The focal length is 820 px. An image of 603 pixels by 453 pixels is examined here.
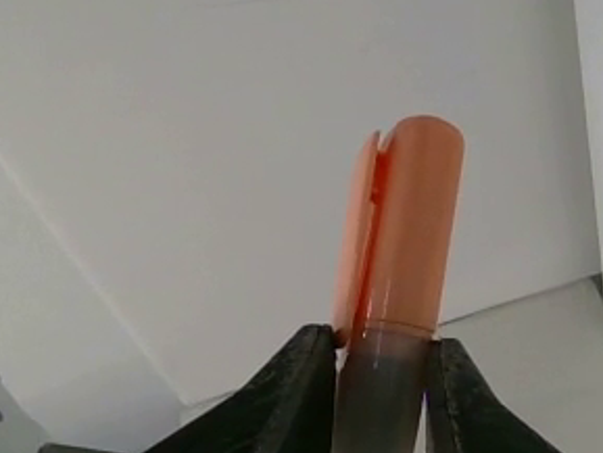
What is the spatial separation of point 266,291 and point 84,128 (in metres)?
0.288

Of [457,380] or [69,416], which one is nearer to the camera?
[457,380]

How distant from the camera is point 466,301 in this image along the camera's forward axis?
1020 millimetres

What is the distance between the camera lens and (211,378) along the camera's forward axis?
1.078 meters

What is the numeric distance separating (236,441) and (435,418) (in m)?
0.030

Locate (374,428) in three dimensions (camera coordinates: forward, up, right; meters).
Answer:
(0.138, -0.034, 0.012)

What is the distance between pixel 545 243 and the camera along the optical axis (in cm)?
96.2

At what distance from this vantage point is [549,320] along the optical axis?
99.4cm

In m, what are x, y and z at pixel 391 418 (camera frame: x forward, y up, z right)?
(0.138, -0.033, 0.015)

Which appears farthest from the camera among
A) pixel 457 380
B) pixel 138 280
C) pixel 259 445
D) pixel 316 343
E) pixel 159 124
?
pixel 138 280

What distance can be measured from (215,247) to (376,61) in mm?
282

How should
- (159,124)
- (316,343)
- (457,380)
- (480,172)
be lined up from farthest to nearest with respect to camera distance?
(480,172)
(159,124)
(316,343)
(457,380)

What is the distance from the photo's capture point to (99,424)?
3.716ft

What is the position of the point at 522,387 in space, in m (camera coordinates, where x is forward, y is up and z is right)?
(0.945, -0.191, 0.263)

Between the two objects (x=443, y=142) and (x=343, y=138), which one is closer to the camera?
(x=443, y=142)

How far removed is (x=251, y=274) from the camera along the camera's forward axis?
3.146 feet

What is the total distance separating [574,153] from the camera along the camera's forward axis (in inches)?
34.29

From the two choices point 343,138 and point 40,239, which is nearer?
point 343,138

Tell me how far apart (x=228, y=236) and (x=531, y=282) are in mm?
382

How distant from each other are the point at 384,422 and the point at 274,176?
734 mm

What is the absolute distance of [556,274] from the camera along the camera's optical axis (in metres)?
1.001

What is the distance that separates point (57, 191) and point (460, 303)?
48.9 centimetres

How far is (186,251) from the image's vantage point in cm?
92.7
